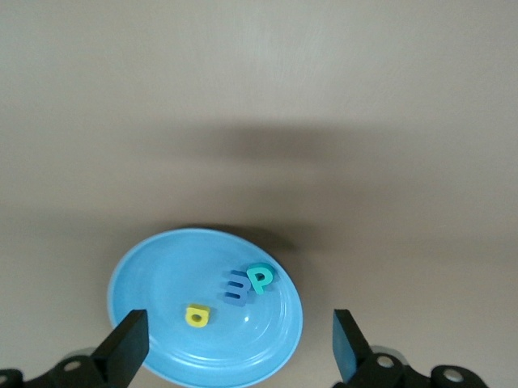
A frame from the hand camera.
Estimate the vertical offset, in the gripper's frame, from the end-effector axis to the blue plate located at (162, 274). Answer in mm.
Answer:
32 down
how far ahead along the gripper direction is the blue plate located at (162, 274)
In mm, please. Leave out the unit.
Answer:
158
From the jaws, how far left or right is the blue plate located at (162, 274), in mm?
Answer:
93 to the left
